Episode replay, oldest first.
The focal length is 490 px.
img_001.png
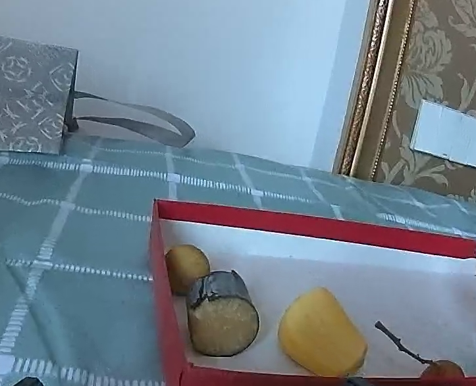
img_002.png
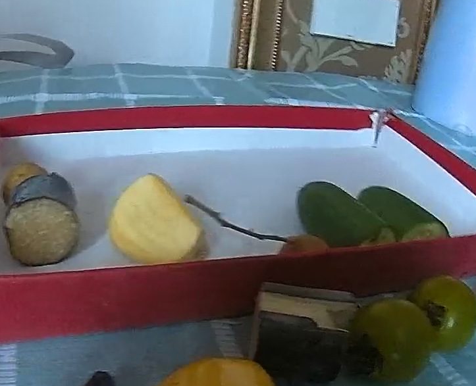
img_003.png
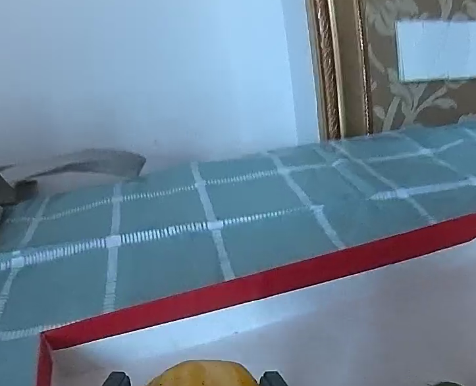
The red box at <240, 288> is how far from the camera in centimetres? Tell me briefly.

I'd estimate 28.5 cm.

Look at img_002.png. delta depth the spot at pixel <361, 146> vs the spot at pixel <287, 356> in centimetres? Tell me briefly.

by 25.5 cm

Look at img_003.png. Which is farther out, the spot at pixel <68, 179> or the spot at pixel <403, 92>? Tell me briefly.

That's the spot at pixel <403, 92>.

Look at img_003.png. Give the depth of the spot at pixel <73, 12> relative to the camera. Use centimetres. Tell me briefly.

I'd estimate 64.5 cm.

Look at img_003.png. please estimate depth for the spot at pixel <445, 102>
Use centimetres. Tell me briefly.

It's roughly 71.7 cm from the lens.

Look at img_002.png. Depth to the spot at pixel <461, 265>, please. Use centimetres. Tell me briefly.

Its depth is about 24.9 cm.

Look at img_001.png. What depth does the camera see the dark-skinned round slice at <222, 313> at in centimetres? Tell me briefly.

Estimated at 23.6 cm.

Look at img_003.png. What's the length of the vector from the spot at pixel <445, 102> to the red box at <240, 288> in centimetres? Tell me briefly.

~57.6 cm

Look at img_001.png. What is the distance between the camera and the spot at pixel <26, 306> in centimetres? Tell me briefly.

Maybe 24.4 cm.

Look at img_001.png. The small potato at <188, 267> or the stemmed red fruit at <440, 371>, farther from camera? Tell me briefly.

The small potato is the farther one.

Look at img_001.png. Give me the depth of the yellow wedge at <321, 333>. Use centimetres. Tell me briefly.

24.7 cm or so.

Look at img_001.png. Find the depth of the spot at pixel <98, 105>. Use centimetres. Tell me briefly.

Somewhere near 65.5 cm.

